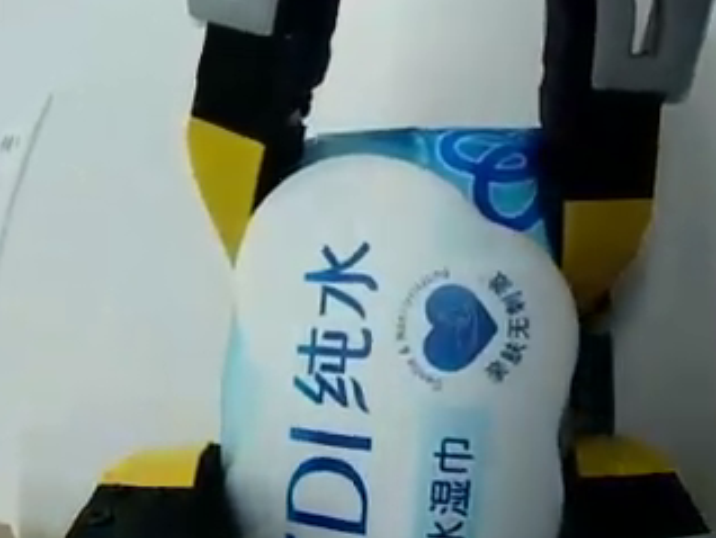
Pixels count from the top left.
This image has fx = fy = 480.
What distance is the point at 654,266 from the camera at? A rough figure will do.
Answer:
The point at 654,266 lies at roughly 14cm from the camera.
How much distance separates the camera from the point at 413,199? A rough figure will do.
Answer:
From the viewpoint of this photo, the point at 413,199 is 10cm away.
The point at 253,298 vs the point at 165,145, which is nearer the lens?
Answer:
In the comparison between the point at 253,298 and the point at 165,145, the closer to the camera is the point at 253,298.
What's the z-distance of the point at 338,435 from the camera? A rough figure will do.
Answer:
Seen from the camera, the point at 338,435 lies at a depth of 9cm.
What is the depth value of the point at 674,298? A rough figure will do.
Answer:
Measured from the camera, the point at 674,298 is 14cm away.
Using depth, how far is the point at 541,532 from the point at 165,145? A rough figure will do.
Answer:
The distance of the point at 541,532 from the point at 165,145 is about 22cm.
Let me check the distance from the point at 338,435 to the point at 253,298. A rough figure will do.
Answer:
The distance from the point at 338,435 to the point at 253,298 is 4cm.
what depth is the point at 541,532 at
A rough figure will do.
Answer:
The point at 541,532 appears at a camera distance of 8cm.
